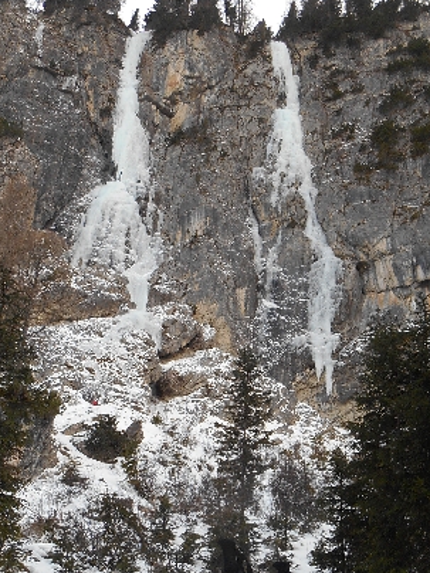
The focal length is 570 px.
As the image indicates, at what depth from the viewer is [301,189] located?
1755 inches

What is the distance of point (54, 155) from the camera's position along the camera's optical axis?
43.6 metres

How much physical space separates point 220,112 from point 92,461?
3207cm

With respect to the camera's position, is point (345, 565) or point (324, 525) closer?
point (345, 565)

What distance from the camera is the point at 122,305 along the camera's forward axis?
3791 cm

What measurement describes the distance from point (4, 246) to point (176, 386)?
12.9 metres

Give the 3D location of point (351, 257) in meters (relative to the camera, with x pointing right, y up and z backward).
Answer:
(9.58, 1.88, -40.57)

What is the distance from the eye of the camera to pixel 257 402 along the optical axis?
18669 millimetres

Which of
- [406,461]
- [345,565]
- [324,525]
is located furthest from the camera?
[324,525]

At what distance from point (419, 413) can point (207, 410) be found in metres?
27.2

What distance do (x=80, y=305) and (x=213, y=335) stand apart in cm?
898

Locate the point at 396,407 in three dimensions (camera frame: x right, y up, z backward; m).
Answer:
(2.17, -1.46, -6.62)

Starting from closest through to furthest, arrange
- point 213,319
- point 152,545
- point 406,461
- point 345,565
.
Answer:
point 406,461 → point 345,565 → point 152,545 → point 213,319

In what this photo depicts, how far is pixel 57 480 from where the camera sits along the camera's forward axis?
24057 millimetres

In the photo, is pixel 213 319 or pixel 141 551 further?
pixel 213 319

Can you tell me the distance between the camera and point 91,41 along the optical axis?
168 ft

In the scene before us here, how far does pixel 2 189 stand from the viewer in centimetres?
3918

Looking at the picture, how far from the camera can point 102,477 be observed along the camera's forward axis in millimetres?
25214

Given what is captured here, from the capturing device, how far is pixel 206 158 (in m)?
46.4

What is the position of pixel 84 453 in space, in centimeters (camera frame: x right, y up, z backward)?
(-647, -827, -2711)

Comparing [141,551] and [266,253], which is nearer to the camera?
[141,551]

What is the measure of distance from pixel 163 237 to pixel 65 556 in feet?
108

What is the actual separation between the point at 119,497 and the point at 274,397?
15.0 metres
